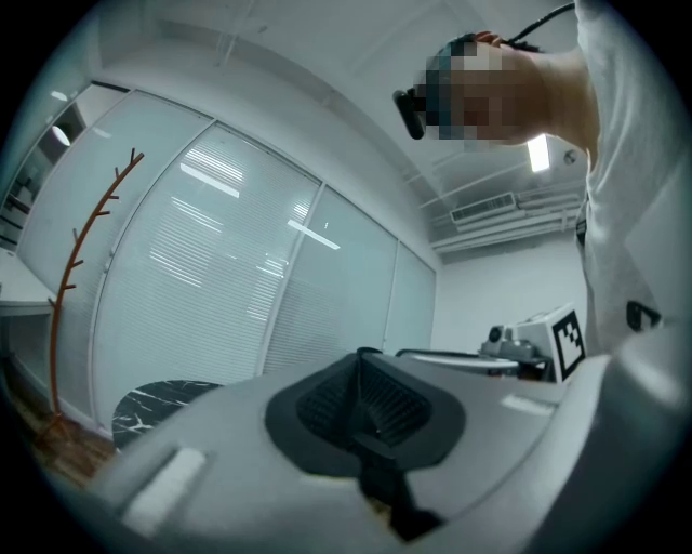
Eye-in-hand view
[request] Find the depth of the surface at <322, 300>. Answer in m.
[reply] 1.270 meters
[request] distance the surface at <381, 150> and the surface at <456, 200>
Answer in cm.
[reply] 146.1 centimeters
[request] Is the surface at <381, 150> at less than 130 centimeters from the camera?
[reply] no
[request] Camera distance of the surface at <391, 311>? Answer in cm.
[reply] 180.2 centimeters
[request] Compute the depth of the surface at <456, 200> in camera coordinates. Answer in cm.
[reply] 227.1 centimeters
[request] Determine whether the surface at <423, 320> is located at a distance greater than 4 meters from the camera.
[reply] no
